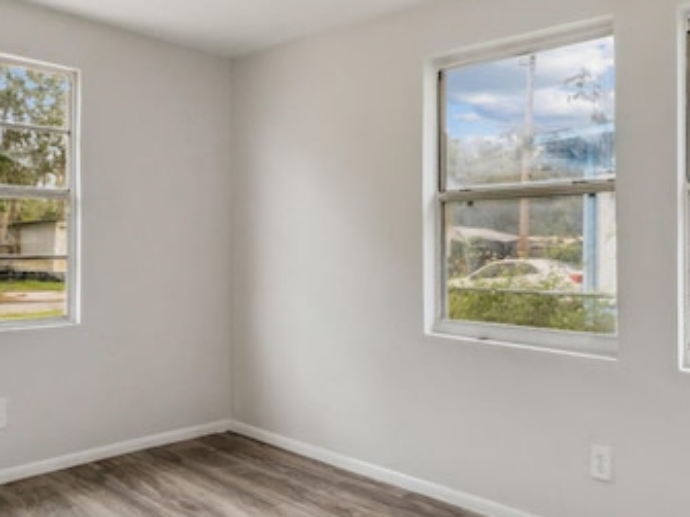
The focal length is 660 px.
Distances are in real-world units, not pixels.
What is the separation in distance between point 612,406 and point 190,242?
2738 mm

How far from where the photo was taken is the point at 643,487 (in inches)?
96.2

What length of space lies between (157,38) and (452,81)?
6.03 ft

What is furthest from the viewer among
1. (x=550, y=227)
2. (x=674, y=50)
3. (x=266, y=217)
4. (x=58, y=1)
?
(x=266, y=217)

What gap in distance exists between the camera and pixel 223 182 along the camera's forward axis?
4.39m

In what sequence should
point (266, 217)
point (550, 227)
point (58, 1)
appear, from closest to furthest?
point (550, 227)
point (58, 1)
point (266, 217)

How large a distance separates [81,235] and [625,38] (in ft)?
9.66

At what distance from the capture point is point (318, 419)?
3833mm

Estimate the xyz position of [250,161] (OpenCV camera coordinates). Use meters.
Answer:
(-0.59, -0.62, 4.28)

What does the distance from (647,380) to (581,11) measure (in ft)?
5.03

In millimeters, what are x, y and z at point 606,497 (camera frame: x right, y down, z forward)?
(1052, 959, 2551)

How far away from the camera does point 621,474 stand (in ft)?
8.22

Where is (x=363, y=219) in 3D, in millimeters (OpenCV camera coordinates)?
(111, -211, 3548)

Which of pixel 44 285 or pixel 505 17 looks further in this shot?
pixel 44 285

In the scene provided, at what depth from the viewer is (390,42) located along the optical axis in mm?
3409

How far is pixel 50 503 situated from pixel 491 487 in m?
2.05

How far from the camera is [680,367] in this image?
7.74ft

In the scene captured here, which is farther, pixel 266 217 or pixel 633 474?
pixel 266 217

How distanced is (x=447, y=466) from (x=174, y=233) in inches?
85.5

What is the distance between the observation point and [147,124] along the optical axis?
4027mm

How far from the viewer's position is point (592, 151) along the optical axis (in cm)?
273

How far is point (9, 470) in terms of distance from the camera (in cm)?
355

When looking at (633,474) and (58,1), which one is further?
(58,1)
